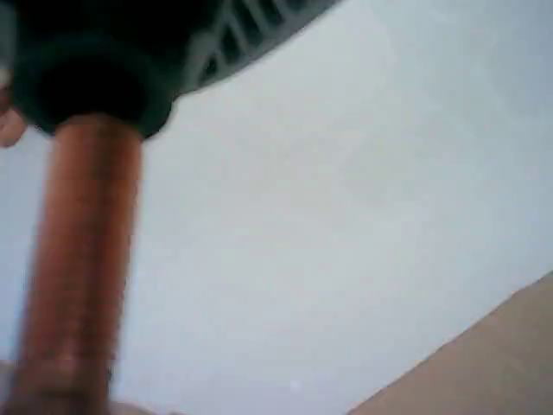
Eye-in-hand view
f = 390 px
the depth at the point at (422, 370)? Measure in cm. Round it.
Its depth is about 22 centimeters.
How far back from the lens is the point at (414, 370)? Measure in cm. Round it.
It's about 22 centimeters away.
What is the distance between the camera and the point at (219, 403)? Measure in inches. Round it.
Close to 9 inches.
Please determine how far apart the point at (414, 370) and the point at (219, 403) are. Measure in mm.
About 113 millimeters apart.
